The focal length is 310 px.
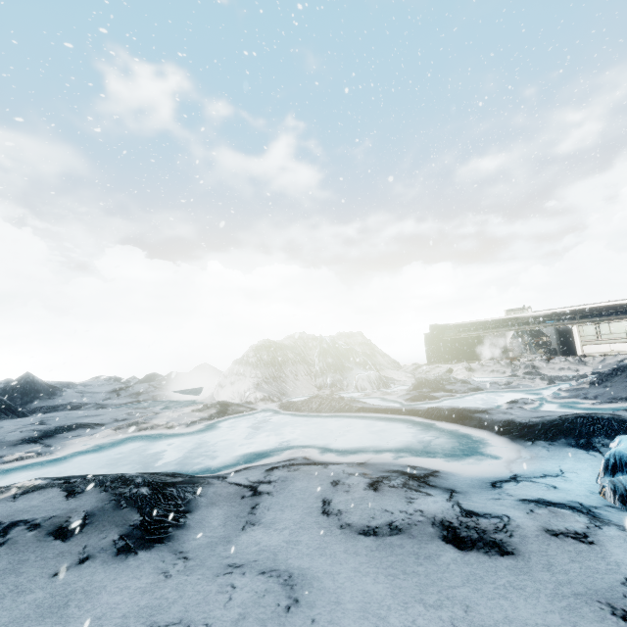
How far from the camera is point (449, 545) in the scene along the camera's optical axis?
175 inches

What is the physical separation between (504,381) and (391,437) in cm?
1378

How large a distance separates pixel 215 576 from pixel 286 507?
2.08m

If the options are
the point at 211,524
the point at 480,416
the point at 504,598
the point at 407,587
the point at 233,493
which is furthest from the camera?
the point at 480,416

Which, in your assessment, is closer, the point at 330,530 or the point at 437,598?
the point at 437,598

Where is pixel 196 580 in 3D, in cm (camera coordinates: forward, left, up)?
(422, 158, -360)

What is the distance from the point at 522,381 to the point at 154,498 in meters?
22.3

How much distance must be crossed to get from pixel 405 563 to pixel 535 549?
1709mm

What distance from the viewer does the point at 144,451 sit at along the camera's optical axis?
1346 cm

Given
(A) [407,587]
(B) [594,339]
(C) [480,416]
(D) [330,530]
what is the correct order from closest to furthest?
(A) [407,587]
(D) [330,530]
(C) [480,416]
(B) [594,339]

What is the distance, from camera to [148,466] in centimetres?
1127

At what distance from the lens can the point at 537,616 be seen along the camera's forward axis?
128 inches

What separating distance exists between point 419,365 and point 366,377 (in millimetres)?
10249

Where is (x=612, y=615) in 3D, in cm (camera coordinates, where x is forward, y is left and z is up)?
(312, -298, -301)

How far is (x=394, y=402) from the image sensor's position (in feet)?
62.6

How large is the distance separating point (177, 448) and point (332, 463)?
27.5 feet

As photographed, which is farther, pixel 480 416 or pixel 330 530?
pixel 480 416

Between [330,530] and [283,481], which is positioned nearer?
[330,530]

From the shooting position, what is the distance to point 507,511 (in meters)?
4.98

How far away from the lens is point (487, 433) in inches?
419

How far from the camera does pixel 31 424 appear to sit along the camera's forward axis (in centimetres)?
1848

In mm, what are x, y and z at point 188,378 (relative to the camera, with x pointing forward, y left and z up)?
(55594, 22151, -11553)

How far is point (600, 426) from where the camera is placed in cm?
850
